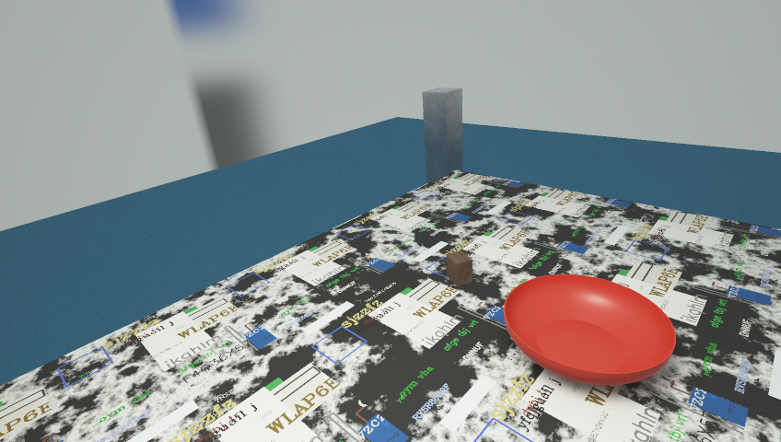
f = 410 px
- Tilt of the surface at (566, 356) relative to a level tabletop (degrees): 0
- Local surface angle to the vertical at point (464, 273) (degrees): 0
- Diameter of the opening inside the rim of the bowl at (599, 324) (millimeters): 185
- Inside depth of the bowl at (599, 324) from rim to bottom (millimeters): 45
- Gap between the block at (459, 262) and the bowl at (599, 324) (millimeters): 101
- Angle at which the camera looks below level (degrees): 25
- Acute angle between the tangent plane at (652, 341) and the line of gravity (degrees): 50
